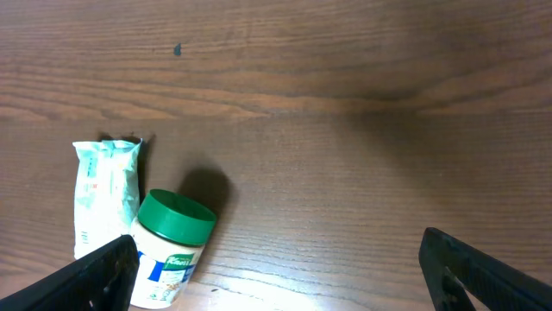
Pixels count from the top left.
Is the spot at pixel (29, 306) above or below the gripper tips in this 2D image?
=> Below
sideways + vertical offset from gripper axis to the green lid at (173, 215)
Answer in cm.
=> Left 8.1 centimeters / down 6.7 centimeters
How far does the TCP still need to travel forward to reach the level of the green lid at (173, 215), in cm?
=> 11.2 centimeters
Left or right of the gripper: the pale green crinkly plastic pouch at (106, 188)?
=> Left
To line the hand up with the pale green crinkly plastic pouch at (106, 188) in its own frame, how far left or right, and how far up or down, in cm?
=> Left 17.2 centimeters / down 7.9 centimeters
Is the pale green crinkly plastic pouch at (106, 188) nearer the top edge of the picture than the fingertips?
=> Yes
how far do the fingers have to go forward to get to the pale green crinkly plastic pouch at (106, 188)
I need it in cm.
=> 17.1 centimeters
